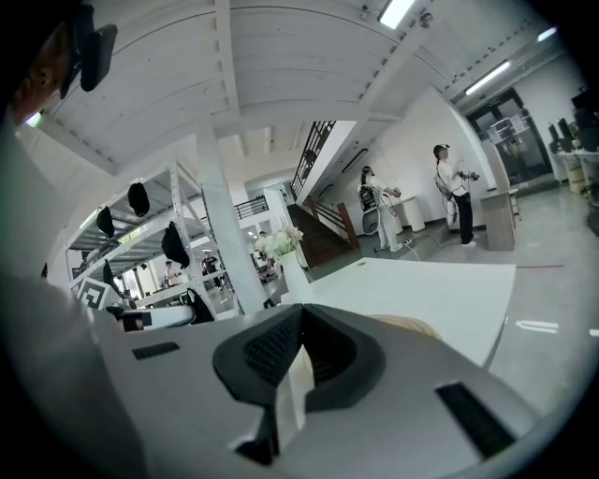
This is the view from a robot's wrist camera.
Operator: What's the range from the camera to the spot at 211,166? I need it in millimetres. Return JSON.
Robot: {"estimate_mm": 1207}
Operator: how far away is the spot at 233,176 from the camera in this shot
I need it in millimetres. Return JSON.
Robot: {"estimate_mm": 5700}
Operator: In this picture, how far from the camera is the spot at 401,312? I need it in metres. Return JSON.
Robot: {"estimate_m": 0.295}
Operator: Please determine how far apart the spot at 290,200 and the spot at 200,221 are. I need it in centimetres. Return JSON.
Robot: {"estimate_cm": 619.2}
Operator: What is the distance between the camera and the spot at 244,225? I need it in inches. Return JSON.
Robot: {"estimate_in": 219.8}
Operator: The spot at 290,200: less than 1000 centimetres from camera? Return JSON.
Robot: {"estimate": true}
